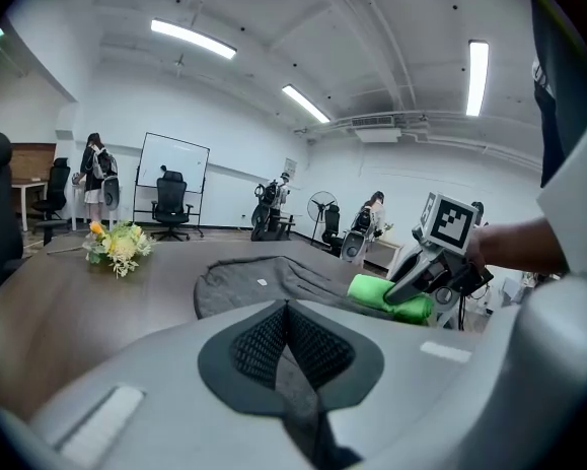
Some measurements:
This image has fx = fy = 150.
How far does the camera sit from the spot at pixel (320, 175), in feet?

13.7 ft

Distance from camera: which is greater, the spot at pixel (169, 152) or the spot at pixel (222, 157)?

the spot at pixel (222, 157)

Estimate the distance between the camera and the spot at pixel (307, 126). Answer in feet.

11.3 ft

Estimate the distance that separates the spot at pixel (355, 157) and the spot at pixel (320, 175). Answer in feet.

3.5 ft

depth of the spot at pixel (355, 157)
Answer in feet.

11.5 ft

